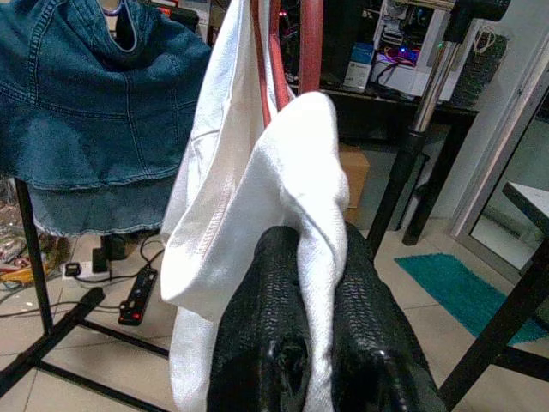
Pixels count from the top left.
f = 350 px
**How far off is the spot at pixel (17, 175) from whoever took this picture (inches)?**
21.4

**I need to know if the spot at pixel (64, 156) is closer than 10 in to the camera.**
no

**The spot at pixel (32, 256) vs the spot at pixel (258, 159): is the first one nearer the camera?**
no

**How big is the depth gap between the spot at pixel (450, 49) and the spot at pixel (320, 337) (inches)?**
14.2

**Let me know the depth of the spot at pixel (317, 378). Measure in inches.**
2.4

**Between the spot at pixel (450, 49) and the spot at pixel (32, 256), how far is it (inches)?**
36.1

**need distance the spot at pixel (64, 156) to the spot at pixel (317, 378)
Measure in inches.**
23.7

